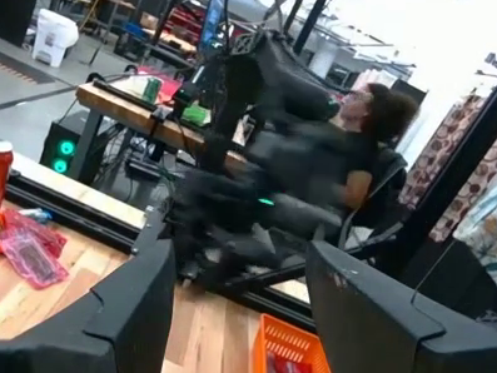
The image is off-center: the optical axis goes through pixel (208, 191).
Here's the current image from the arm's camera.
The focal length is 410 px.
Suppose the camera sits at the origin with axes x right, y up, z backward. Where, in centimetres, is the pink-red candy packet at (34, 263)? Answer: (-26.2, -10.9, -61.0)
